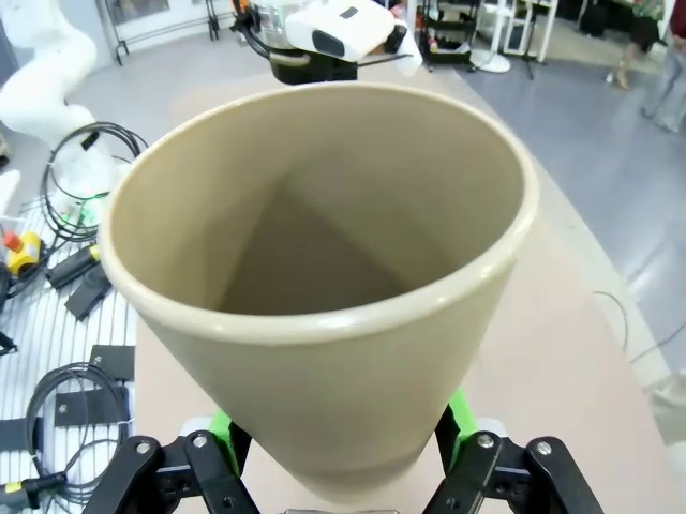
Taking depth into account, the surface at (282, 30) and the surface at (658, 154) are 302.6 cm apart.
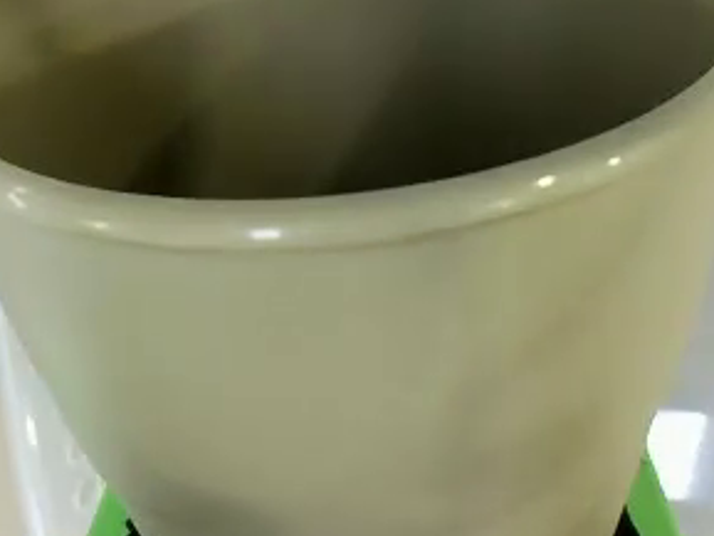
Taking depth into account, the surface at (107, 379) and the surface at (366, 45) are 6.6 cm apart.
